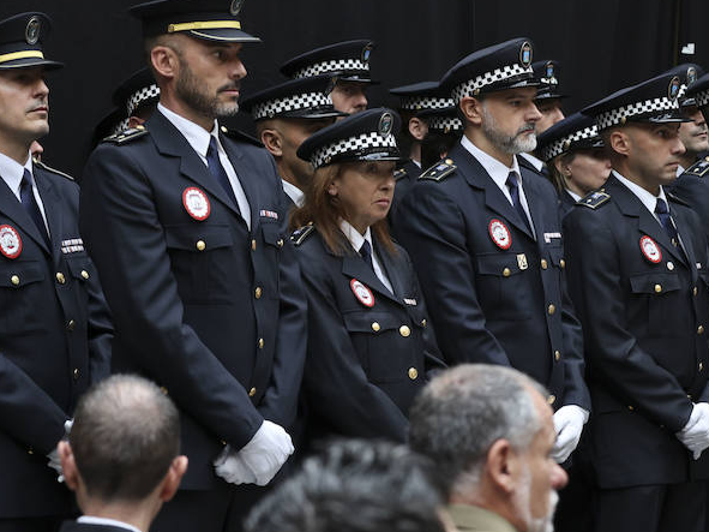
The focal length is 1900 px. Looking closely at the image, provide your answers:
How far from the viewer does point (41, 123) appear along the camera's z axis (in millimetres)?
4610

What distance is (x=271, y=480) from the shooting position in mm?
4522

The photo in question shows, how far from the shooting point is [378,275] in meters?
4.83

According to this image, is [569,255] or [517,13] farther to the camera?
[517,13]

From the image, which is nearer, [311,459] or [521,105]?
[311,459]

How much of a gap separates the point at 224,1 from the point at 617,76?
10.1ft

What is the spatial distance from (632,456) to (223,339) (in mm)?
1428

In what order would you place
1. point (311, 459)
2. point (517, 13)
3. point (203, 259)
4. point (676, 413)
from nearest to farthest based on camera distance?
point (311, 459) < point (203, 259) < point (676, 413) < point (517, 13)

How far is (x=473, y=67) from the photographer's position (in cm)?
537

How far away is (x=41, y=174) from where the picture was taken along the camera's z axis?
4.73m

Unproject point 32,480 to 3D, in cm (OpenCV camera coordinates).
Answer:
(-72, 48, 437)

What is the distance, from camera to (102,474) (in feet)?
9.32

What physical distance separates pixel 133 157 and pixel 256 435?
70cm

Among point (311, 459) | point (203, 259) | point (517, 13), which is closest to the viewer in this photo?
point (311, 459)

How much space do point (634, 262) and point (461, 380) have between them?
9.20ft

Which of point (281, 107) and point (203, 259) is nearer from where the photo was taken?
point (203, 259)

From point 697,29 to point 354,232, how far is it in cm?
332

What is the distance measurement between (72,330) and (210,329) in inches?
12.7

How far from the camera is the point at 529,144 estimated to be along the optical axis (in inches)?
224

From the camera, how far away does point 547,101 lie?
6.33 metres

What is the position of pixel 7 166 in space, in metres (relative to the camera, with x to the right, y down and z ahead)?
(-0.81, -0.23, 4.54)

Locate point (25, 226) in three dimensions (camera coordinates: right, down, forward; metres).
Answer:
(-0.76, -0.09, 4.48)

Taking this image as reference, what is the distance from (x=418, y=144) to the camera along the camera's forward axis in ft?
21.0
